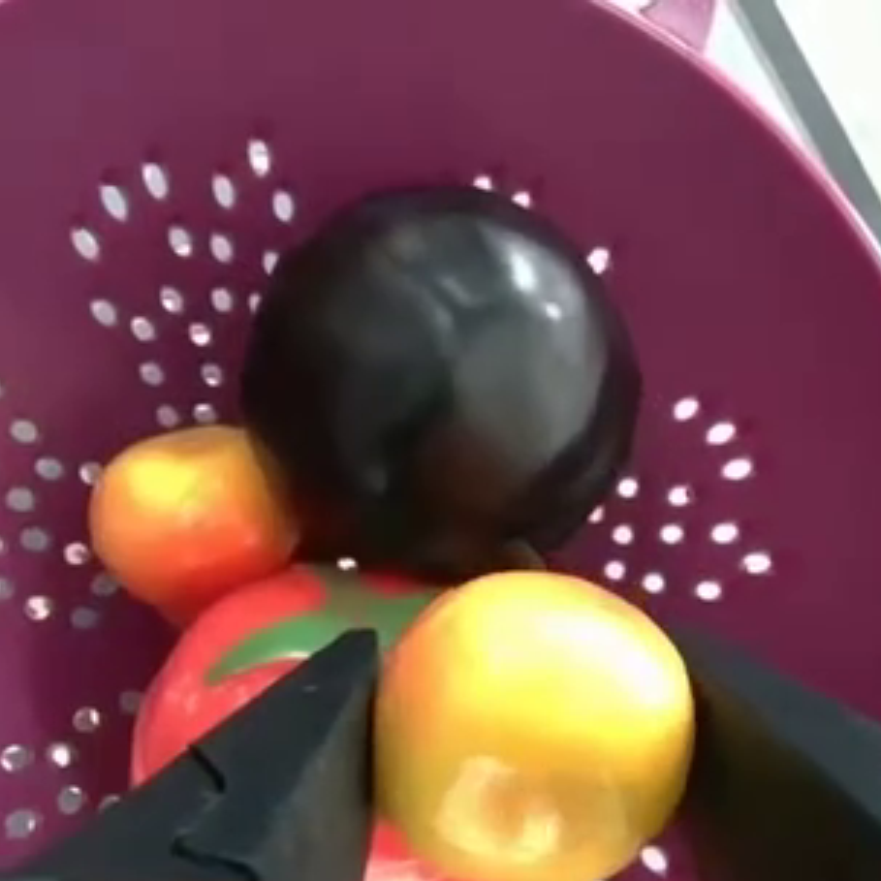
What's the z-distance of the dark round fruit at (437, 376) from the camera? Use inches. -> 4.4 inches
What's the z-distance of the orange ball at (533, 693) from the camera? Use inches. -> 3.4 inches
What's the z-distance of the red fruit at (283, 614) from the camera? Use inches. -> 5.0 inches
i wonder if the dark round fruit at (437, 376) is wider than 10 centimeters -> no
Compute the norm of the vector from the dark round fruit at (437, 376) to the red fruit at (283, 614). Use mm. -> 38 millimeters
